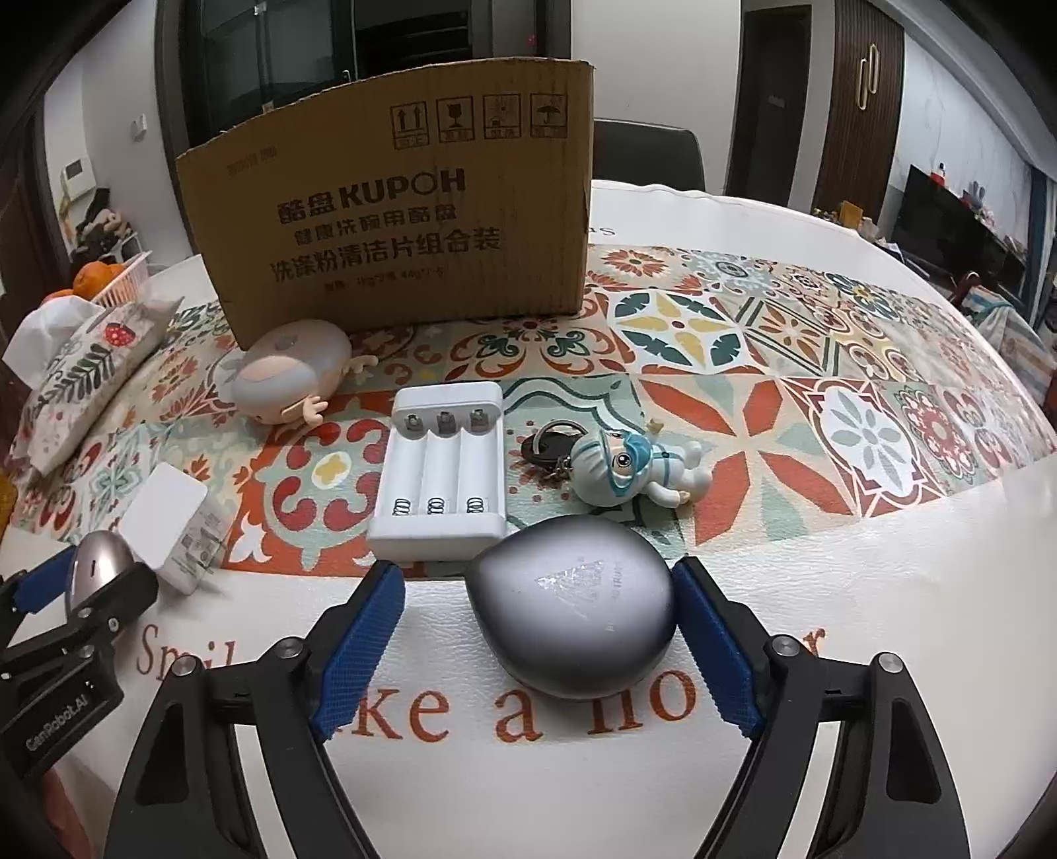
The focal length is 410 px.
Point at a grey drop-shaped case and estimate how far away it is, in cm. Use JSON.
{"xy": [577, 625], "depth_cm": 9.5}
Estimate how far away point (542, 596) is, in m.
0.101
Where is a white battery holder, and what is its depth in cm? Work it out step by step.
Location: (440, 480)
Edges: (380, 476), (505, 471)
Apparent size = √((505 − 380)² + (476 − 471)²) = 125 px
Actual size ≈ 4.8 cm
Distance = focal length × actual size / apparent size = 410 × 4.8 / 125 = 15.7 cm
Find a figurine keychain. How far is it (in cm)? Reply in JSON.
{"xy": [625, 466], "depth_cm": 13.0}
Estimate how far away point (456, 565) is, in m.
0.133
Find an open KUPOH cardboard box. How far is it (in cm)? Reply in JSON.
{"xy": [403, 219], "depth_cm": 17.4}
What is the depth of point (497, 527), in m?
0.126
